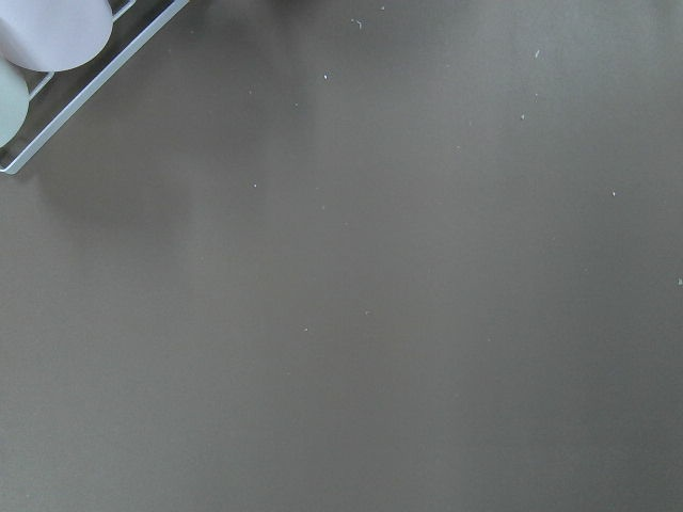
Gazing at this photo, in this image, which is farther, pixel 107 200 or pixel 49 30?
pixel 107 200

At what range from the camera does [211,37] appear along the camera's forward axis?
40.8 centimetres

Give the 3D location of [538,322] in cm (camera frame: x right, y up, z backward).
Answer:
(17.9, -5.8, -45.3)

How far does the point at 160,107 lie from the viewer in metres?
0.40

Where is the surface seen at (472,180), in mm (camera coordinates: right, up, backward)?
(116, 70, -443)

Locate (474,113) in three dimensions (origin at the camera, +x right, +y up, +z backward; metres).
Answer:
(0.118, 0.130, -0.443)

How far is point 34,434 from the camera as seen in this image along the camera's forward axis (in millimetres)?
389

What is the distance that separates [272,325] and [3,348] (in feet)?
0.68

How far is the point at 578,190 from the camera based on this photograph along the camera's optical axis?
0.46 meters

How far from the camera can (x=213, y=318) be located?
0.41 meters

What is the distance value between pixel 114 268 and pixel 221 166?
0.12 meters

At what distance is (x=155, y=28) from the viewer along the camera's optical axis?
1.307 ft

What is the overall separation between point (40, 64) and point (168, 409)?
0.27 m

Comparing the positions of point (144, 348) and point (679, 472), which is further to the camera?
point (679, 472)

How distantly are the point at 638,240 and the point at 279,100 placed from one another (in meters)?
0.36

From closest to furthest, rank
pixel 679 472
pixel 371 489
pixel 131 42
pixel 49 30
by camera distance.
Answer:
1. pixel 49 30
2. pixel 131 42
3. pixel 371 489
4. pixel 679 472

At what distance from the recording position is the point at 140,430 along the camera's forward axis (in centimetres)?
40.1

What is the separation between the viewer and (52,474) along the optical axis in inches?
15.41

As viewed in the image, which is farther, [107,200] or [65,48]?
[107,200]

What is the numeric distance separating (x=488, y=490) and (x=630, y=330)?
0.656 feet

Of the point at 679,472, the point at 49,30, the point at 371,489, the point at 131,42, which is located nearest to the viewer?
the point at 49,30

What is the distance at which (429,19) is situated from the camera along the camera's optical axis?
17.16 inches
